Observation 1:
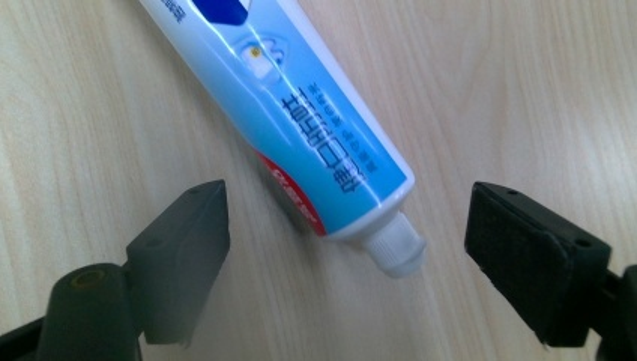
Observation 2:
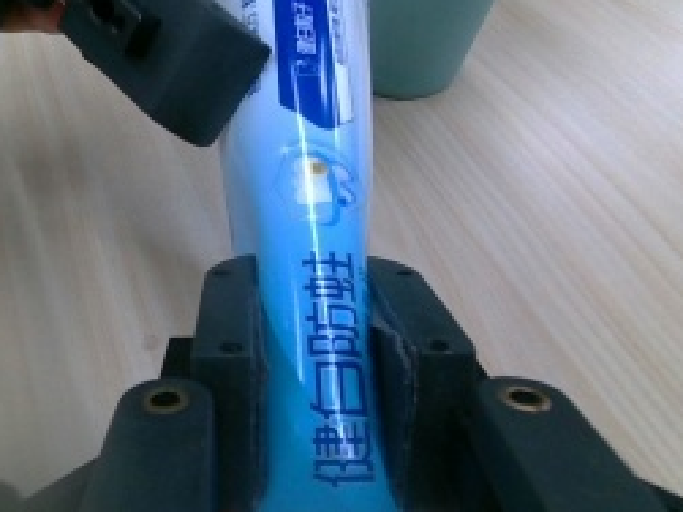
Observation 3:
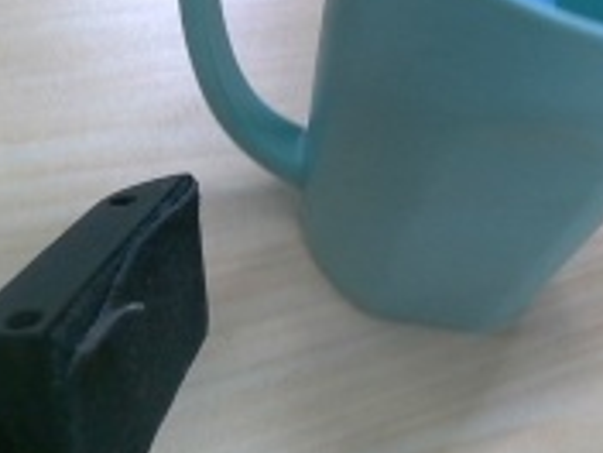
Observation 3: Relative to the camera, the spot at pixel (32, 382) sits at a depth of 6.7 cm.
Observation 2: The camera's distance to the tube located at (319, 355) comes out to 8.6 cm.
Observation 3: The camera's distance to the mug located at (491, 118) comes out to 12.8 cm.
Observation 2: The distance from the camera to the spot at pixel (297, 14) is 9.7 cm.
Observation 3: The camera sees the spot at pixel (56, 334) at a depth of 6.7 cm.
